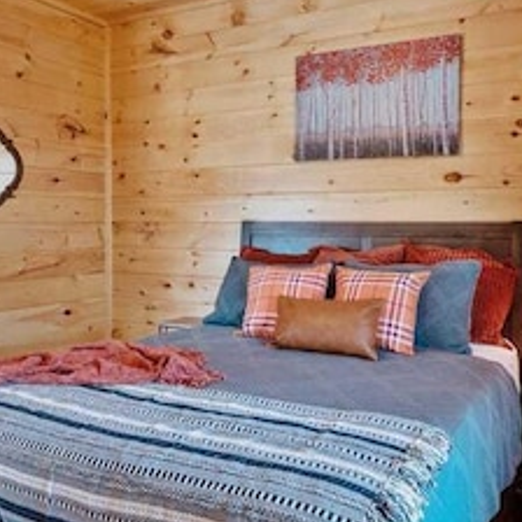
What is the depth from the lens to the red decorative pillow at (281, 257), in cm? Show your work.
Opposite edges: (239, 253), (314, 260)
Physical size across the view: about 38.3 cm
Apparent size = sqrt((314 - 239)^2 + (260 - 253)^2) = 75 px
Focal length: about 660 px
Distance = focal length * physical size / apparent size = 660 * 38.3 / 75 = 337.0 cm
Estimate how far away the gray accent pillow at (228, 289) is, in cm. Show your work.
Opposite edges: (247, 261), (216, 326)
Physical size across the view: about 34.6 cm
Apparent size = sqrt((247 - 216)^2 + (326 - 261)^2) = 72 px
Distance = focal length * physical size / apparent size = 660 * 34.6 / 72 = 317.2 cm
